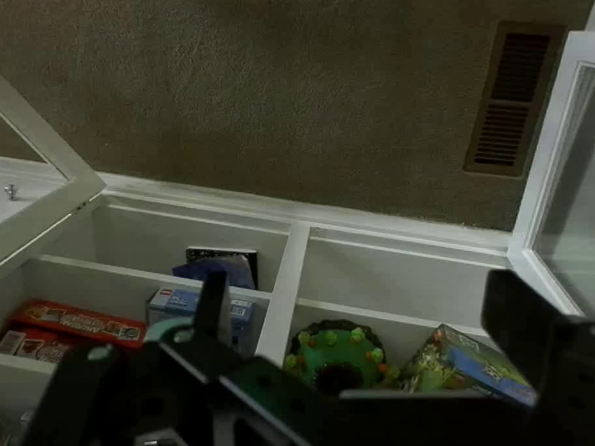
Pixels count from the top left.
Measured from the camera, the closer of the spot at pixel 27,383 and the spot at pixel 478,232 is the spot at pixel 27,383.
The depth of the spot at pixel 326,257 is one hundred twenty-one centimetres.
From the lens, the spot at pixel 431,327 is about ninety centimetres away.
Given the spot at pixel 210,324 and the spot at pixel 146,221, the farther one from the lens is the spot at pixel 146,221.
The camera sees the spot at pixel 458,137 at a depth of one hundred eighteen centimetres.
